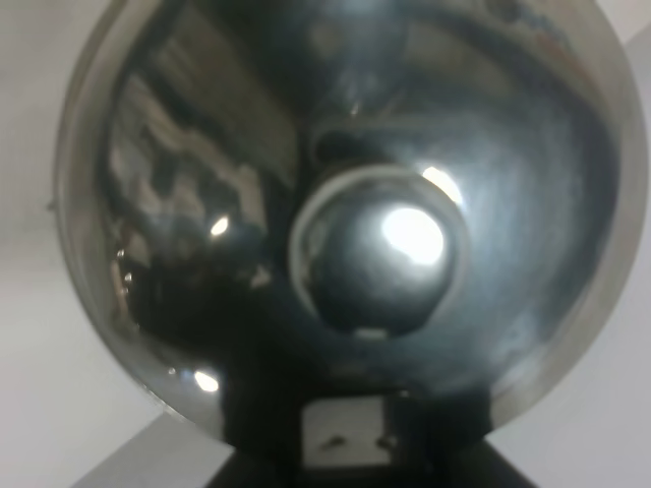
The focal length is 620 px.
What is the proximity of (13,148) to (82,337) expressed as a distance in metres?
0.123

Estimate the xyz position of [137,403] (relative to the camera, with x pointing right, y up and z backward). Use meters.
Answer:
(-0.117, -0.097, -0.385)

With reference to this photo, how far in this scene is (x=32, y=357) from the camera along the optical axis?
283 millimetres

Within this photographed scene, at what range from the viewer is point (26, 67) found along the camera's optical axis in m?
0.178

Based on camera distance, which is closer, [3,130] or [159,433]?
[3,130]

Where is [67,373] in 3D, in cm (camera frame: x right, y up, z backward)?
(-12.9, -6.4, -31.1)

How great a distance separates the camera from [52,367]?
299 mm

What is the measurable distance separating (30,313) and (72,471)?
0.192 meters

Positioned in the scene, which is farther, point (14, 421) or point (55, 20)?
point (14, 421)

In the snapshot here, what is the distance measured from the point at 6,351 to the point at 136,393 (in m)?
0.117

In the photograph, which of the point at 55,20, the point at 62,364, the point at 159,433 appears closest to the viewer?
the point at 55,20

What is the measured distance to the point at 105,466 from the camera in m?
0.422

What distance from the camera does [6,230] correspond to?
21.8cm

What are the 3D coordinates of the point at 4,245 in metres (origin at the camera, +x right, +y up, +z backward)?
(-0.115, 0.000, -0.223)

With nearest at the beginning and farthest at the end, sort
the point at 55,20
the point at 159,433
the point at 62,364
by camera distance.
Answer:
the point at 55,20
the point at 62,364
the point at 159,433

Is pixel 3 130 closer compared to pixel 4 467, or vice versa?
pixel 3 130

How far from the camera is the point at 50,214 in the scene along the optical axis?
223mm

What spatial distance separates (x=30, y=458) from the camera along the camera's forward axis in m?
0.359

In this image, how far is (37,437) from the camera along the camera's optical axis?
345 millimetres

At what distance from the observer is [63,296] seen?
0.263 metres

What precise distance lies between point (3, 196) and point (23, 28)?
0.203ft

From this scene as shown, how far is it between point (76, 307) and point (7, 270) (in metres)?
0.046
